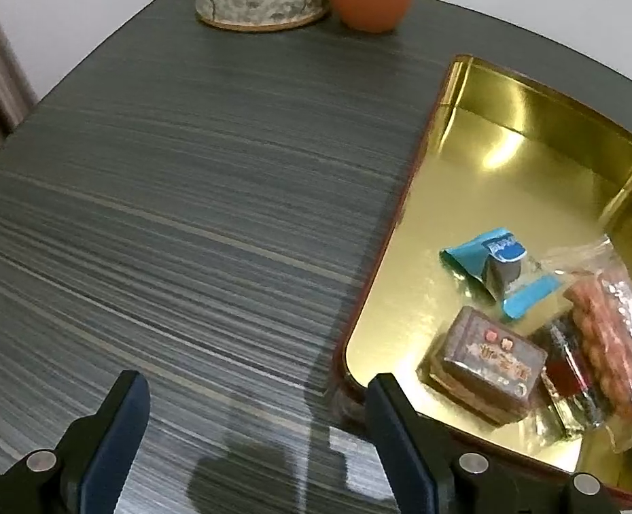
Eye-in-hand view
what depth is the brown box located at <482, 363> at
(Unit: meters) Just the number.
0.163

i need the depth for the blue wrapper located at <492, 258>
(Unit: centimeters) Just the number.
18.9

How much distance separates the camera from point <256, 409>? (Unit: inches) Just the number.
6.8

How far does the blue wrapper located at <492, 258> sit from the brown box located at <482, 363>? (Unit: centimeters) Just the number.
5.3

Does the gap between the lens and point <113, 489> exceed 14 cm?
no

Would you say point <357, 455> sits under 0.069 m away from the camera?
no

